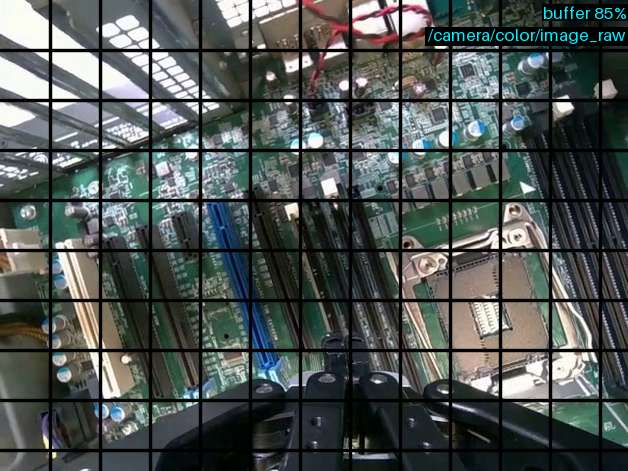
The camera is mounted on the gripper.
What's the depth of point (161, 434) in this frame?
0.081 m
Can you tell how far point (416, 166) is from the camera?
0.199 m
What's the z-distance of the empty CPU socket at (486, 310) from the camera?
0.197 m
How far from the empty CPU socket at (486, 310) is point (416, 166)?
0.082 m
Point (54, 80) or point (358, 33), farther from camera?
Point (358, 33)
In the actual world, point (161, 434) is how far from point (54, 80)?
0.122 m
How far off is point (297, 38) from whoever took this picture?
0.186 m
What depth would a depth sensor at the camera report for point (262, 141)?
0.205 m
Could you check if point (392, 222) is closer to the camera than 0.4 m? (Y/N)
Y
